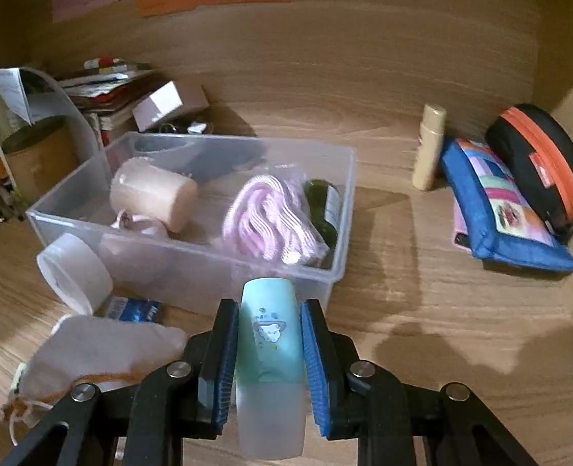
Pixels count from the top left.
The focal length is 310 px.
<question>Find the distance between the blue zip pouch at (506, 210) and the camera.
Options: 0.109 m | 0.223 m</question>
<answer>0.223 m</answer>
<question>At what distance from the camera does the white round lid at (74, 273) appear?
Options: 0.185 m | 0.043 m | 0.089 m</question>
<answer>0.185 m</answer>
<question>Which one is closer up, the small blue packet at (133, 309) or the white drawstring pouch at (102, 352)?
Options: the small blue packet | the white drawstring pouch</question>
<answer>the white drawstring pouch</answer>
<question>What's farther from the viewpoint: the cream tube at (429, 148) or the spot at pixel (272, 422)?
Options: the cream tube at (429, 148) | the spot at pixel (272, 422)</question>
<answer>the cream tube at (429, 148)</answer>
